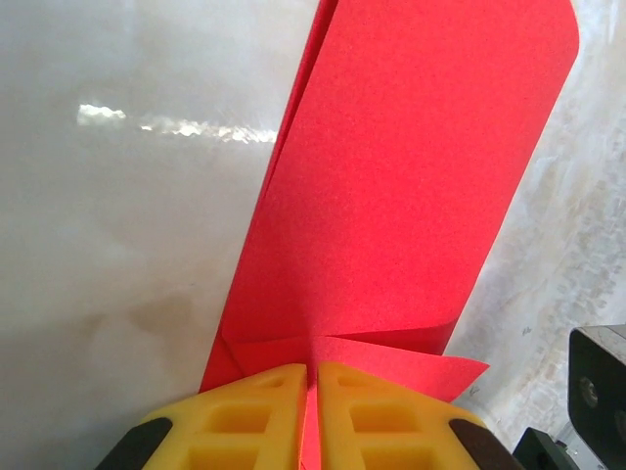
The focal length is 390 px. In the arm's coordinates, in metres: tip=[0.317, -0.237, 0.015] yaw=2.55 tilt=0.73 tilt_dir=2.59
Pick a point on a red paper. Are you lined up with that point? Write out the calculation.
Red paper: pixel (423, 100)
Where the gripper would land, going straight down: (305, 375)
Gap right in the image ≈ 0.034 m
Gap up in the image ≈ 0.063 m
Image right, in the arm's axes = (cos(yaw), sin(yaw)) = (cos(2.55), sin(2.55)) = (-0.830, 0.558)
Image up, in the arm's axes = (-sin(yaw), cos(yaw)) = (-0.558, -0.830)
Move = gap right × image right + gap up × image up = 0.034 × (-0.830, 0.558) + 0.063 × (-0.558, -0.830) = (-0.063, -0.033) m
Goal = tip + move = (0.317, -0.237) + (-0.063, -0.033) = (0.254, -0.270) m
Length of the move = √((-0.063)² + (-0.033)²) = 0.071 m
Lined up (within 0.02 m)? 0.071 ≥ 0.02, so no
